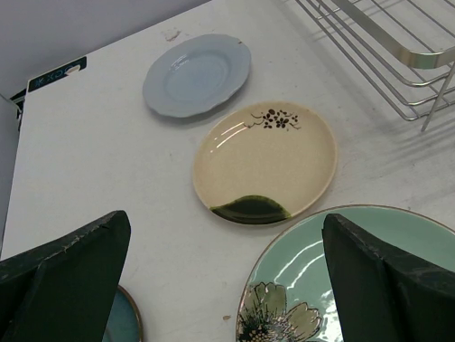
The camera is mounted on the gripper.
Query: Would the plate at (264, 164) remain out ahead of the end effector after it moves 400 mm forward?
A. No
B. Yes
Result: A
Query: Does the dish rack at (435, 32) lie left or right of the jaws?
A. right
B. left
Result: A
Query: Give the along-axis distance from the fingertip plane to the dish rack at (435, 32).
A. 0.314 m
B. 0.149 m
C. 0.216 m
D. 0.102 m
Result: A
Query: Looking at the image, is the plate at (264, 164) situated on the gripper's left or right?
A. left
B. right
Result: B
